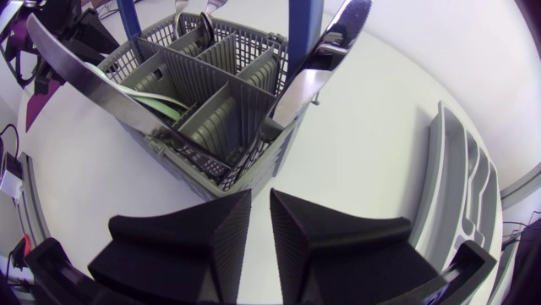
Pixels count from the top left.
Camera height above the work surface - 21.8 cm.
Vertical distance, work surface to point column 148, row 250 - 16.8 cm.
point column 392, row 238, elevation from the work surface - 17.3 cm.
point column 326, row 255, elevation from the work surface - 17.1 cm.
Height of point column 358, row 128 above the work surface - 0.0 cm.
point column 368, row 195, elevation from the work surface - 0.0 cm.
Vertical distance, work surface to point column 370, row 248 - 17.1 cm.
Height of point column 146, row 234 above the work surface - 17.1 cm.
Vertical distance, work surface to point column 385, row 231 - 17.4 cm.
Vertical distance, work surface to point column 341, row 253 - 17.1 cm.
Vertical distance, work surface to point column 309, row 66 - 16.1 cm.
